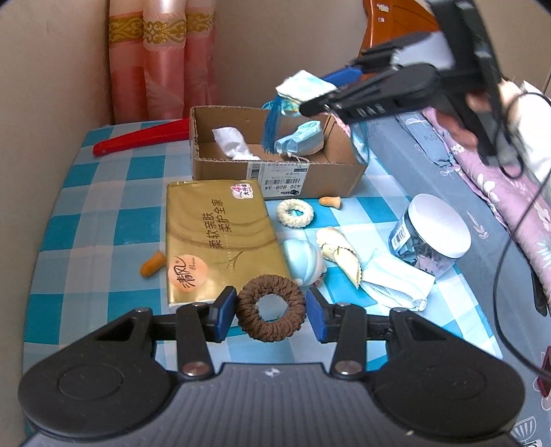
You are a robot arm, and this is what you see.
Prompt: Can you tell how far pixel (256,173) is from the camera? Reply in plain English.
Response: Pixel (256,173) appears at a camera distance of 29.3 centimetres.

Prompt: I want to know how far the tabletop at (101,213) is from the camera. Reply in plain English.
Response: The z-distance from the camera to the tabletop at (101,213) is 26.9 centimetres.

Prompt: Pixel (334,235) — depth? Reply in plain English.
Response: From the lens, pixel (334,235) is about 28.4 centimetres away.

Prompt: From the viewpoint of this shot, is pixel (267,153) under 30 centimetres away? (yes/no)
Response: no

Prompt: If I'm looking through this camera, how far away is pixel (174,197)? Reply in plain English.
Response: From the viewpoint of this photo, pixel (174,197) is 22.8 centimetres away.

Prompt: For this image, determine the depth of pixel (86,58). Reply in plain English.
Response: The distance between the lens and pixel (86,58) is 30.2 centimetres.

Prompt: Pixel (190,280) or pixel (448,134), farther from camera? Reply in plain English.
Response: Given pixel (190,280) and pixel (448,134), the farther one from the lens is pixel (448,134).

